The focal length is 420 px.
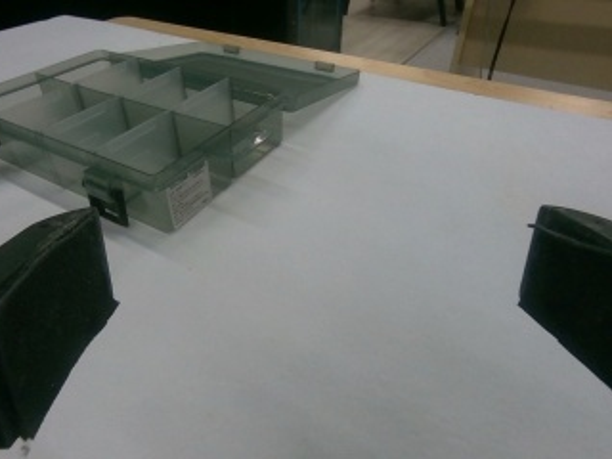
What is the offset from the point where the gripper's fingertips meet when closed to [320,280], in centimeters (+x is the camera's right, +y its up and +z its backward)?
(0.4, -1.9, -9.5)

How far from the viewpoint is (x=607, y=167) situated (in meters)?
0.290

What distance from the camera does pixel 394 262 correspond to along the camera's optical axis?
218 mm

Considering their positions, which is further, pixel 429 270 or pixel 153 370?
pixel 429 270

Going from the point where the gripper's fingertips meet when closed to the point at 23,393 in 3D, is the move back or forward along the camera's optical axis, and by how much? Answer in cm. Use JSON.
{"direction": "back", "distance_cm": 5.5}

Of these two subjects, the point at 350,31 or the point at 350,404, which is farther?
the point at 350,31

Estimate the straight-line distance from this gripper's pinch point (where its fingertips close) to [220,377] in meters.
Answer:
0.084

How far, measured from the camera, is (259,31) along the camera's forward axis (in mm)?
1222

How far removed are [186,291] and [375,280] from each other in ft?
0.306

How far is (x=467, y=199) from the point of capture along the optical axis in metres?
0.262

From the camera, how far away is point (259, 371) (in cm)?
16.8

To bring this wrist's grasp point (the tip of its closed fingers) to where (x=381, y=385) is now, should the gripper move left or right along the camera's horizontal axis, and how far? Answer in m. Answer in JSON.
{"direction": "right", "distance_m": 0.027}

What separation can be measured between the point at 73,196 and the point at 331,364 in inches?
7.81

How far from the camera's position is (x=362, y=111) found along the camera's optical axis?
361 mm

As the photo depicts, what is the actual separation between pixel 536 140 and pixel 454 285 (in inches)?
7.08

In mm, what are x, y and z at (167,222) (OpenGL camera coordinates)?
(-78, 4, -229)

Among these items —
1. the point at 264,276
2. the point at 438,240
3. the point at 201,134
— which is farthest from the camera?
the point at 201,134

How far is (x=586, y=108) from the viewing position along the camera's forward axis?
1.430 ft

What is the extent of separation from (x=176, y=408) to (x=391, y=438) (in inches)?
3.15

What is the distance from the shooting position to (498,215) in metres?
0.249

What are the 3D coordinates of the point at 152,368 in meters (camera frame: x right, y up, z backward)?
(-0.064, -0.058, -0.169)

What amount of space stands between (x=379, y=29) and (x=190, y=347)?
323.3 centimetres

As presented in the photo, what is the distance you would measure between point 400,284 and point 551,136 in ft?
0.677

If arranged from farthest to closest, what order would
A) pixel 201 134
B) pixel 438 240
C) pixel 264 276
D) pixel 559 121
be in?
1. pixel 559 121
2. pixel 201 134
3. pixel 438 240
4. pixel 264 276

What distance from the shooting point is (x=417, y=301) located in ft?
0.650

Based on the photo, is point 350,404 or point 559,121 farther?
point 559,121

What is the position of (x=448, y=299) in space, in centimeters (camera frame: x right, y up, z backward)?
(6.7, -3.3, -19.9)
